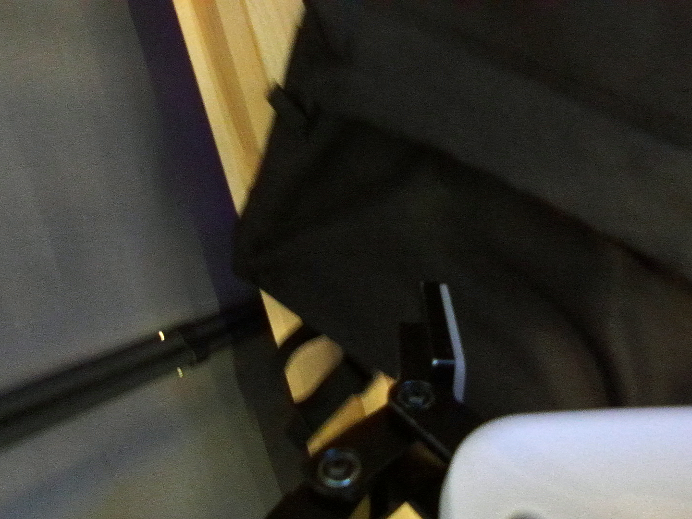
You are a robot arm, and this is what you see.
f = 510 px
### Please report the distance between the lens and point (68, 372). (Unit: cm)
about 48.0cm

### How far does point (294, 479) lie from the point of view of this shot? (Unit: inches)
about 25.0in

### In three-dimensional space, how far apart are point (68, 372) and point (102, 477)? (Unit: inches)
about 4.0in

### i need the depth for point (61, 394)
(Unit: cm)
about 46.7cm

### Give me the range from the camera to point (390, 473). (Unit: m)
about 0.096m

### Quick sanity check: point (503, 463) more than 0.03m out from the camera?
yes

